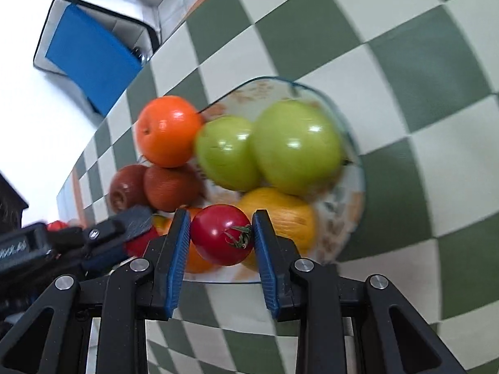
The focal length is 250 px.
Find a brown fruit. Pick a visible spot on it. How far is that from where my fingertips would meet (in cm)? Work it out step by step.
Where the fingertips would meet: at (221, 221), depth ≈ 12.9 cm
Brown fruit: at (170, 188), depth ≈ 22.5 cm
Ahead = object depth - fingertip depth = 22.5 - 12.9 = 9.6 cm
Right of the fingertips ≈ -4.5 cm
Down from the fingertips ≈ -0.3 cm
Distance = sqrt(ahead^2 + right^2 + down^2) = sqrt(9.6^2 + (-4.5)^2 + (-0.3)^2) = 10.6 cm
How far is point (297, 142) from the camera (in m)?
0.136
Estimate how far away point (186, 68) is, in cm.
28.8
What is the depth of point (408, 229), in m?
0.136
